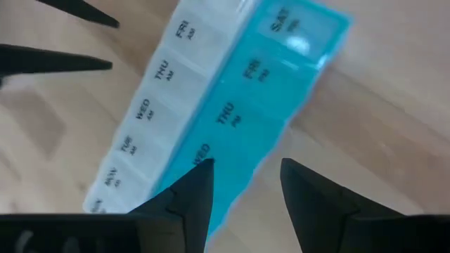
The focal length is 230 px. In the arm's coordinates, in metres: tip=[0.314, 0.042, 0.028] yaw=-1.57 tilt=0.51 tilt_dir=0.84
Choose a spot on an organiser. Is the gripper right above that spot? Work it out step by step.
Organiser: pixel (233, 133)
Going straight down, the gripper lands at: (254, 162)
Error right in the image: about -0.012 m
Error up in the image: about 0.015 m
Image right, in the arm's axes = (cos(yaw), sin(yaw)) = (cos(-1.57), sin(-1.57)) = (0.001, -1.000)
Image up, in the arm's axes = (-sin(yaw), cos(yaw)) = (1.000, 0.001)
Move = error right * image right + error up * image up = -0.012 * (0.001, -1.000) + 0.015 * (1.000, 0.001) = (0.015, 0.012) m
Target = tip + move = (0.314, 0.042) + (0.015, 0.012) = (0.329, 0.054) m
Length of the move = sqrt(0.015^2 + 0.012^2) = 0.019 m
Lined up (within 0.02 m)? 0.019 < 0.02, so yes
